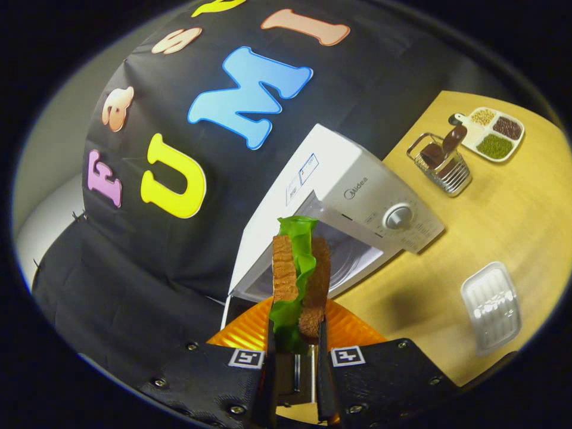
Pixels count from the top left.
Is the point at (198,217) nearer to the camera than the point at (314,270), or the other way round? Looks like the point at (314,270).
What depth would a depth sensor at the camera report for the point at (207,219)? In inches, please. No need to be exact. 27 inches or so.
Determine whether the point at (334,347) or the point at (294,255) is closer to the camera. The point at (334,347) is closest.
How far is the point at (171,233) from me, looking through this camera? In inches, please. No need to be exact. It's roughly 28 inches from the lens.
